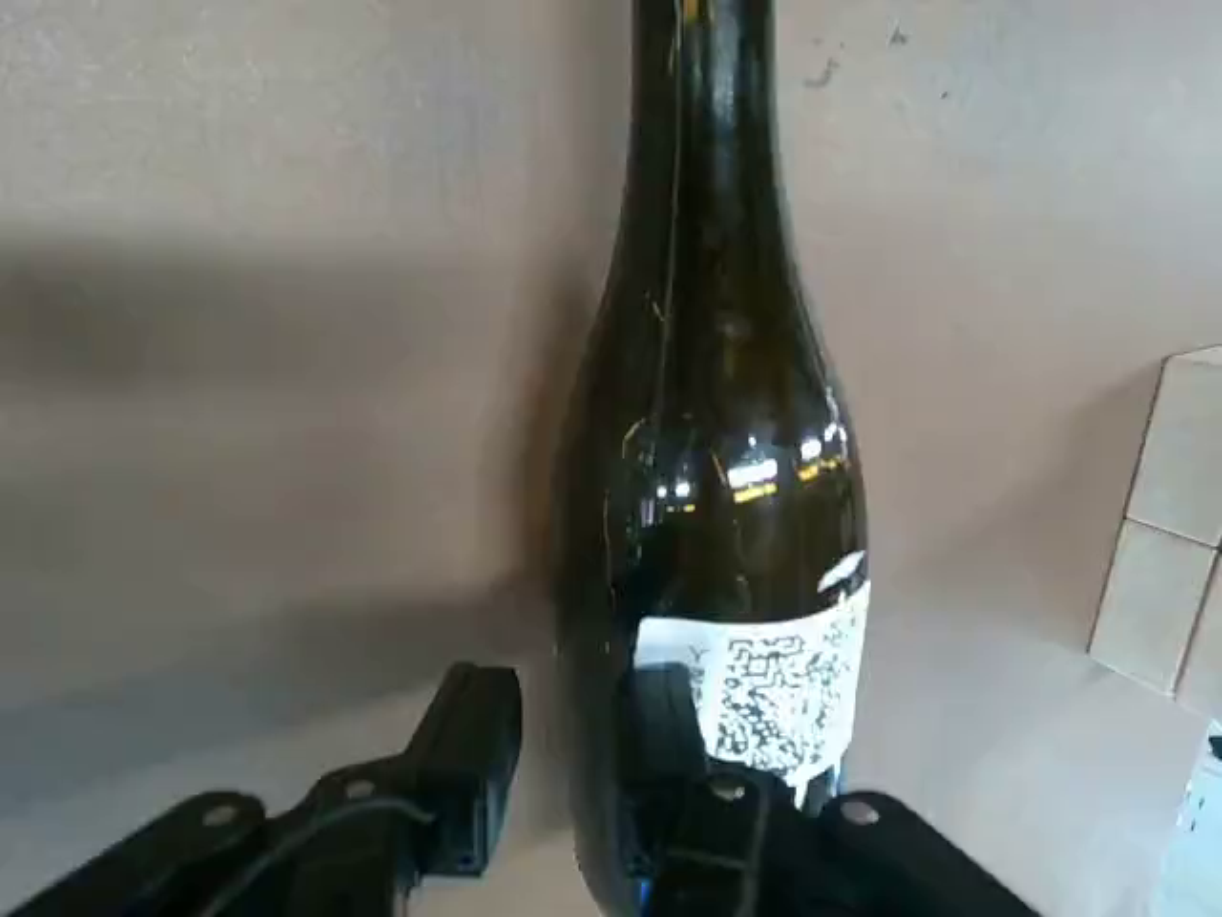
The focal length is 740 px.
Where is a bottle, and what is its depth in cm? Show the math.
Position in the image: (711, 558)
Edges: (560, 456), (856, 456)
Size in pixels = 856 - 560 = 296 px
True size ≈ 7.0 cm
Distance = focal length * true size / size in pixels = 740 * 7.0 / 296 = 17.5 cm
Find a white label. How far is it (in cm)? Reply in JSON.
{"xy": [774, 686], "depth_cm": 16.7}
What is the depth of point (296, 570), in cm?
19.0
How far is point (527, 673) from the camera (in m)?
0.239
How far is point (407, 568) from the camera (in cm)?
20.6
